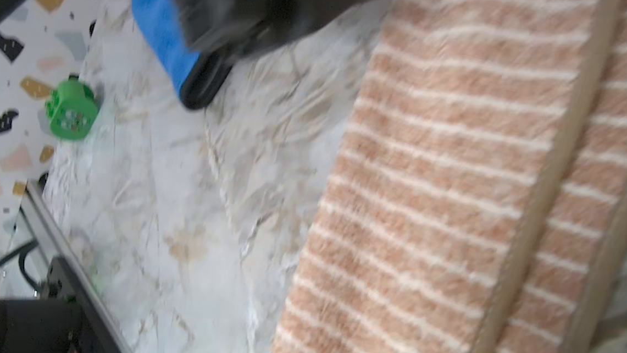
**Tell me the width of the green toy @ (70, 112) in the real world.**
6.5 cm

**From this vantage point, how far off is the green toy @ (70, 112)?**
42.8 cm

